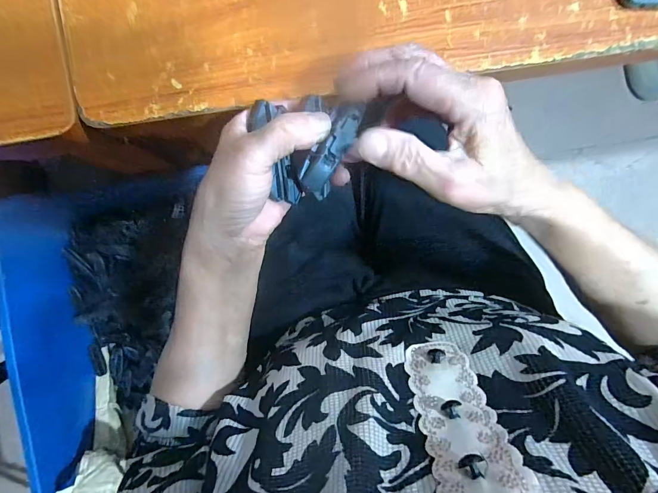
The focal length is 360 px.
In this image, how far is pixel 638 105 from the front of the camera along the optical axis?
35.99 inches

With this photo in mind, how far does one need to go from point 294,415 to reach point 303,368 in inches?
1.34

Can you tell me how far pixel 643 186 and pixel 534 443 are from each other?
110.7 centimetres

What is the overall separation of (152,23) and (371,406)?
0.335m

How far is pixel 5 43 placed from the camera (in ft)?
0.971

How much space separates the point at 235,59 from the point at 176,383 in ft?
0.882

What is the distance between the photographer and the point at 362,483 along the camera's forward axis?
16.4cm

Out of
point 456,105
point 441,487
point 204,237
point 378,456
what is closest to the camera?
point 441,487

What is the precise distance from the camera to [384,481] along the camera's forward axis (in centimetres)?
17.0

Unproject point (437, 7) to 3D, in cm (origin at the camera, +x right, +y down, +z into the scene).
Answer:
(9.0, -20.0, 29.8)

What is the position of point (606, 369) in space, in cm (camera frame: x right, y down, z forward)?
(15.3, 6.8, 19.7)

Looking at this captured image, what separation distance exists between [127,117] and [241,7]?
13.1 centimetres

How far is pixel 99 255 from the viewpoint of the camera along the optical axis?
2.371 feet

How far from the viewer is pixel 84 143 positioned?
0.641 m

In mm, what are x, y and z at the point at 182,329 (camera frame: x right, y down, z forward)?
(-115, 65, 280)

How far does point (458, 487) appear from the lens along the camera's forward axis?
15.4 cm

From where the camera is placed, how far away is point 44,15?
0.974 ft

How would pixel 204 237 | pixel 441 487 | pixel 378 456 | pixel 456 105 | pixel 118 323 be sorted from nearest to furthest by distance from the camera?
pixel 441 487, pixel 378 456, pixel 456 105, pixel 204 237, pixel 118 323

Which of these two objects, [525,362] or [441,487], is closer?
[441,487]

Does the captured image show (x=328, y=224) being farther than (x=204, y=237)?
Yes

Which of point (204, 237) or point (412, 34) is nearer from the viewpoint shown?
point (204, 237)

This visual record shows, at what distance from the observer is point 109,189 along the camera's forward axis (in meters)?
0.691

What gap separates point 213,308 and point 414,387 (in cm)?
15.9
